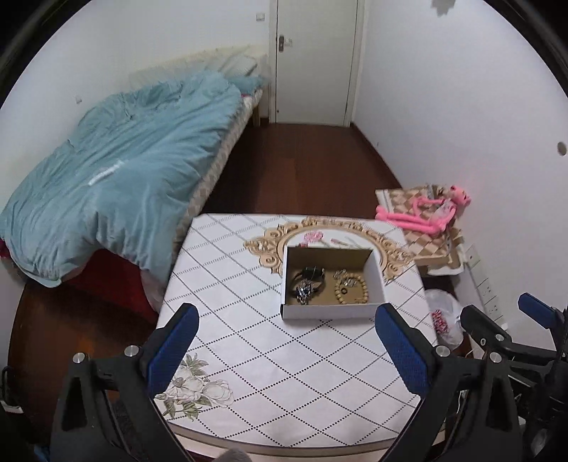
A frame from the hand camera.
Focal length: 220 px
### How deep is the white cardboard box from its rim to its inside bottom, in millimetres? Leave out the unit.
72

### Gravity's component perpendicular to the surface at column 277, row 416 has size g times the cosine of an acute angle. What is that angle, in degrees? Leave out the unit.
0

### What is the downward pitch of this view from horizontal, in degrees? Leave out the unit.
47

